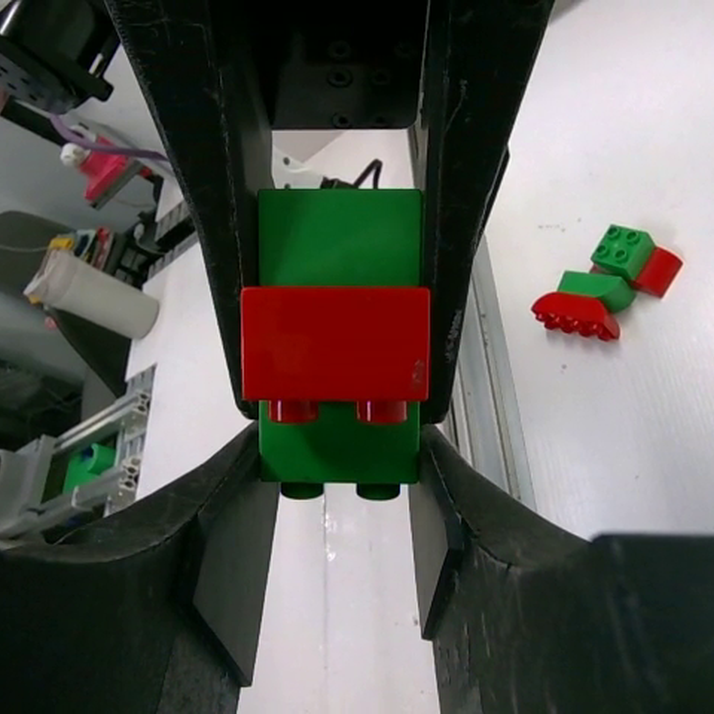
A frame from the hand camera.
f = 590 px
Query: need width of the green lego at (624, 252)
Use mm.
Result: About 35 millimeters
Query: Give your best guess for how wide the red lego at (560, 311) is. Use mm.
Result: About 28 millimeters
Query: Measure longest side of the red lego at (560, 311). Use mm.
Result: About 64 millimeters
